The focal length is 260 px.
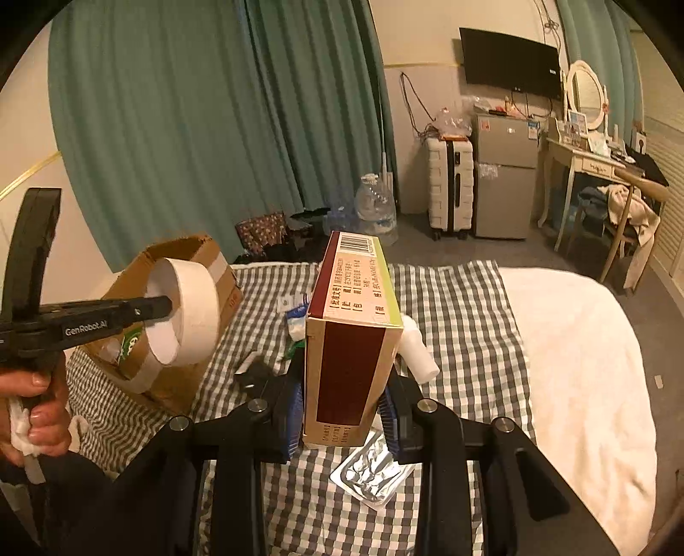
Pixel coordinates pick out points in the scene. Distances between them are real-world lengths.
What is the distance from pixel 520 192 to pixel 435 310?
1355mm

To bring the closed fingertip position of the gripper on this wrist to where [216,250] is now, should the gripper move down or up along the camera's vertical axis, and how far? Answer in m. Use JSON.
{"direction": "up", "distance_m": 0.092}

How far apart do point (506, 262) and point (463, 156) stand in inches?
24.89

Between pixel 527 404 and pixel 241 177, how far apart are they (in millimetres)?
1793

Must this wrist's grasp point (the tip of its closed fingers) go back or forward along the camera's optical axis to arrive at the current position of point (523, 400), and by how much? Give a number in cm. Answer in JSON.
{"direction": "forward", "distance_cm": 10.0}

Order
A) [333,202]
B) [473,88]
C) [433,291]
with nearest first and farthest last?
[433,291] < [473,88] < [333,202]

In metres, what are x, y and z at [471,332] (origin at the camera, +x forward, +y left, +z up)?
(0.332, -0.181, -0.067)

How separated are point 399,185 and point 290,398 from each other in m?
1.949

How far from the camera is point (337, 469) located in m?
0.225

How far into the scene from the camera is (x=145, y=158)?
31.92 inches

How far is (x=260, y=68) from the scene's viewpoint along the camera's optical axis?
133.9 cm

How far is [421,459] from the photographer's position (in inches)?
2.47

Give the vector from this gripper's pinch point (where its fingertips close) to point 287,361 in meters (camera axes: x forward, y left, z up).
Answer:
(0.234, 0.080, -0.075)

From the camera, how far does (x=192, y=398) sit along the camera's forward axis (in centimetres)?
32.0

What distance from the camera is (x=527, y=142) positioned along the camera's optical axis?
1.015 meters

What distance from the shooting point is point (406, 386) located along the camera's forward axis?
91mm

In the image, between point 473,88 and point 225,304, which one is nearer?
point 225,304

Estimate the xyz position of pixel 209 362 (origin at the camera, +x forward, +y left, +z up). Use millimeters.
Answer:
(378, 217, -129)

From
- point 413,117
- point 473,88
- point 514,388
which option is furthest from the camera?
point 413,117

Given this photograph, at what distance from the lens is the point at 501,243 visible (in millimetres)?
1403

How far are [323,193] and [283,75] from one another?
102.6cm

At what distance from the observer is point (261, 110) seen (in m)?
1.540

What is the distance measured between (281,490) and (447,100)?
75.13 inches

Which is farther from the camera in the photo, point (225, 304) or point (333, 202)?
point (333, 202)

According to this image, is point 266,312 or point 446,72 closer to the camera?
point 266,312

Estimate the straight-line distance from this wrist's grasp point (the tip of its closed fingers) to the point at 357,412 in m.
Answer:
0.036

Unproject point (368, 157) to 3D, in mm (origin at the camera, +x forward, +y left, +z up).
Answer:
(1782, -193, 936)
